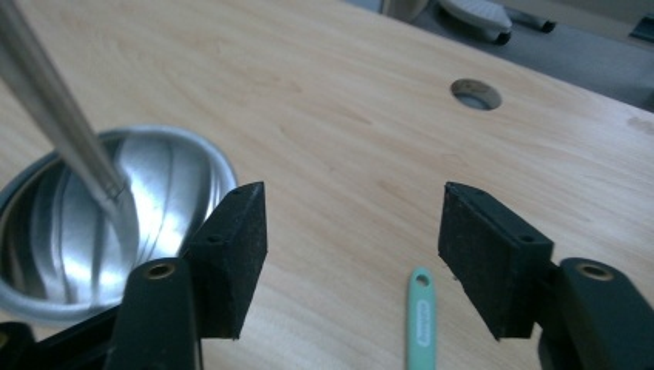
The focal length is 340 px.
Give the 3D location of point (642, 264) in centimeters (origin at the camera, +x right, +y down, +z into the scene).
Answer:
(20.7, 5.2, 21.9)

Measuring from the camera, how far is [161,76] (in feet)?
0.993

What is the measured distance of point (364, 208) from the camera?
0.228 metres

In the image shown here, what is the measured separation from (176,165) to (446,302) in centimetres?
19.5

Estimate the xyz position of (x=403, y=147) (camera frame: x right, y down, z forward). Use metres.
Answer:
(0.062, -0.030, 0.269)

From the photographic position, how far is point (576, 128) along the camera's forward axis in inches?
11.98

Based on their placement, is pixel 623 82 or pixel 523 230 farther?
pixel 623 82

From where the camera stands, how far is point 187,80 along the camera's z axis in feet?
0.989

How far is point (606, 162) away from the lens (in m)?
0.278

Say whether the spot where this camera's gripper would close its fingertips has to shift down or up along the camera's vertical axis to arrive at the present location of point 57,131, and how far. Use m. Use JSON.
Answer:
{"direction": "up", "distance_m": 0.031}

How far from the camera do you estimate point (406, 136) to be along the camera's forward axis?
0.279 meters

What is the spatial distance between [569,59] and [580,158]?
5.875 feet

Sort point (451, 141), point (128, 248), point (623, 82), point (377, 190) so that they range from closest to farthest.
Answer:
point (128, 248)
point (377, 190)
point (451, 141)
point (623, 82)

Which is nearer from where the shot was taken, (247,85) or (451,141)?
(451,141)

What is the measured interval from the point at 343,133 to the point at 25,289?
22.2cm

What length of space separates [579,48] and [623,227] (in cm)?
199.7

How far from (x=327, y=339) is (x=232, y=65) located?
26.2cm

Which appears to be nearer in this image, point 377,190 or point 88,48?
point 377,190

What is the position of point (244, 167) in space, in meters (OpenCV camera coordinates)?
(-0.059, -0.013, 0.243)

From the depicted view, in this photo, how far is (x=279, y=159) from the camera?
25.1 centimetres

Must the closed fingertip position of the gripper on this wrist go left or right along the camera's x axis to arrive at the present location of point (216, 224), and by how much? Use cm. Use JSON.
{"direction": "left", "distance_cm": 3.5}

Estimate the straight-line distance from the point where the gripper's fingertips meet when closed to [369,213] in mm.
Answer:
116

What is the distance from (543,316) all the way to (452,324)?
0.418 feet

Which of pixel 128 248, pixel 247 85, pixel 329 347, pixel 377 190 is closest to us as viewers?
pixel 329 347

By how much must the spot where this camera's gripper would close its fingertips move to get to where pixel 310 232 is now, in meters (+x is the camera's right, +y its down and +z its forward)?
(-0.019, 0.024, 0.101)

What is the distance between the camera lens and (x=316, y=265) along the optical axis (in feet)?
0.653

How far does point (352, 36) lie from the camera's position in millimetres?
375
